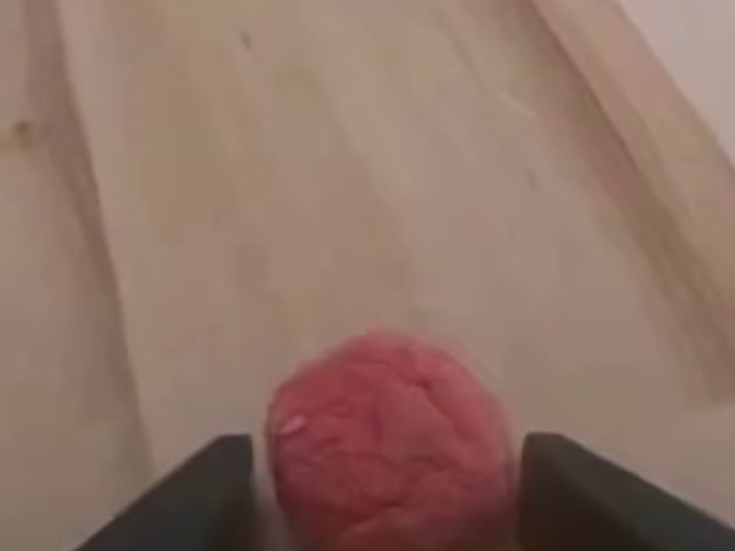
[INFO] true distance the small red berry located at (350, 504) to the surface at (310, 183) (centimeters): 5.0
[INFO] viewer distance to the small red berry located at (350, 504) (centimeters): 9.4
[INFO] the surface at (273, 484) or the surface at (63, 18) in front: surface at (273, 484)
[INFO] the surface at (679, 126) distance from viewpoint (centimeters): 13.3
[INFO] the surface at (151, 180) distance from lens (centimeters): 12.7
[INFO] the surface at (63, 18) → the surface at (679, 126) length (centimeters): 9.5
